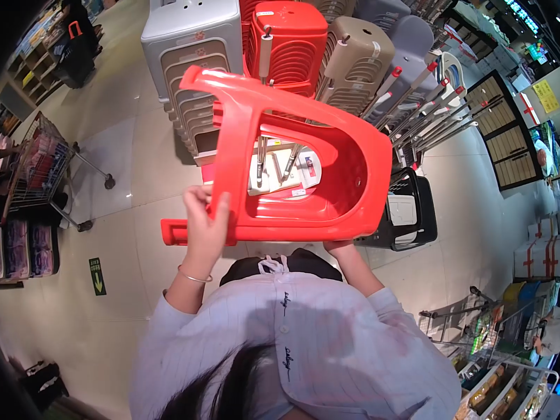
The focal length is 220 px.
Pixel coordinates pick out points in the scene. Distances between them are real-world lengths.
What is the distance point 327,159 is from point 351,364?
604mm

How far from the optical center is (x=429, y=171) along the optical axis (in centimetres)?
167.7

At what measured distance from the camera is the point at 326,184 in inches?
26.88

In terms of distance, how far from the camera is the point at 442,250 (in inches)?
61.66

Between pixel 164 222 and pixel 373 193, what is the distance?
0.418 meters

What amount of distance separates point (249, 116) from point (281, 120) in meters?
0.304

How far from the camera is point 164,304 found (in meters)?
0.296

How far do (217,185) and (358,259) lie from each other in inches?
13.99

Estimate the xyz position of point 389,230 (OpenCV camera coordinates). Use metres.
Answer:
(0.462, 0.085, 0.829)

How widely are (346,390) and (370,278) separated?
0.335m

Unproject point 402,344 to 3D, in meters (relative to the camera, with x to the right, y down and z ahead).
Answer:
(0.135, 0.154, 0.181)

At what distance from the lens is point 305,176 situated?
147.6 centimetres

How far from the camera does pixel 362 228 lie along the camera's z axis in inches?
18.18

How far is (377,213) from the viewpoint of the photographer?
44.5cm

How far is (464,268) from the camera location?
157.1cm

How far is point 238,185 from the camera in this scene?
0.346m

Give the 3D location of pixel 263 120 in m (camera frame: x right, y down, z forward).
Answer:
(-0.053, -0.271, 0.620)
